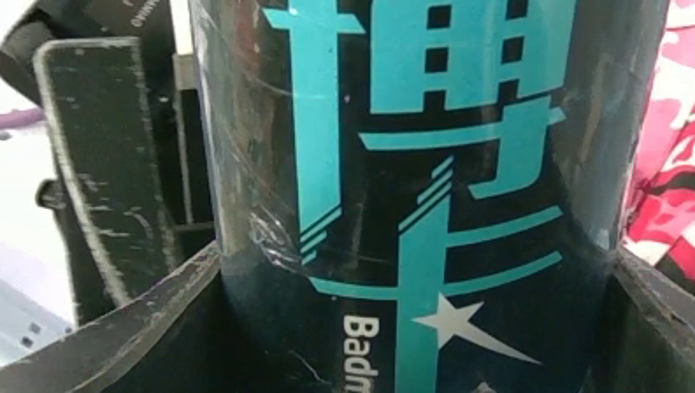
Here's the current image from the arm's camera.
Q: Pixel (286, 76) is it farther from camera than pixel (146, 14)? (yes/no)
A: no
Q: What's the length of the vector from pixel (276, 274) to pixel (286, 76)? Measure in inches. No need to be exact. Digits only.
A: 1
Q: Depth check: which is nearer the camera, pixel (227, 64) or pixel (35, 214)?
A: pixel (227, 64)
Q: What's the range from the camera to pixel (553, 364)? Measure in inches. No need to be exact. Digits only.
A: 4
